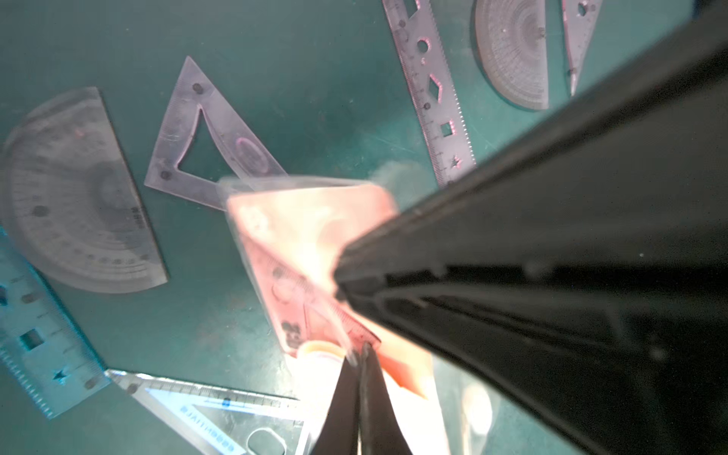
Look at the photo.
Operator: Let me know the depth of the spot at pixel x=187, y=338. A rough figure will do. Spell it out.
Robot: fourteen centimetres
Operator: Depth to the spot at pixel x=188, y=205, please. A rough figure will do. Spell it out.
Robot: fourteen centimetres
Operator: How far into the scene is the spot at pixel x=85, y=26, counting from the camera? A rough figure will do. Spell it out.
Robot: twelve centimetres
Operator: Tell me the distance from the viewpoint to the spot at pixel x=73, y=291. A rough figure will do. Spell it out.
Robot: thirteen centimetres
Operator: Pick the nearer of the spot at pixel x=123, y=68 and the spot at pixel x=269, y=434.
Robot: the spot at pixel x=123, y=68
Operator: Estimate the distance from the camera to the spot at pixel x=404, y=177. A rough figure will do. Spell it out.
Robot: sixteen centimetres
